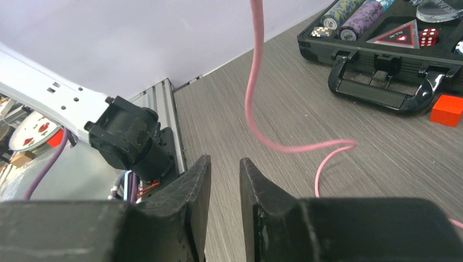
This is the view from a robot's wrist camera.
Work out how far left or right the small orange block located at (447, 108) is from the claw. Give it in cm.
right: 25.7 cm
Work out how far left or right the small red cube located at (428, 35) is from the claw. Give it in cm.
right: 26.9 cm
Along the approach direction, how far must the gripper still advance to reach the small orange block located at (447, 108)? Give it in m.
approx. 0.113 m
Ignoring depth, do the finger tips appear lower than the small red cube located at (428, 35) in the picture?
yes
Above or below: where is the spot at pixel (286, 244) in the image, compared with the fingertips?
below
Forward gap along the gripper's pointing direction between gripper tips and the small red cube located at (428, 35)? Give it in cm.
approx. 21.7 cm
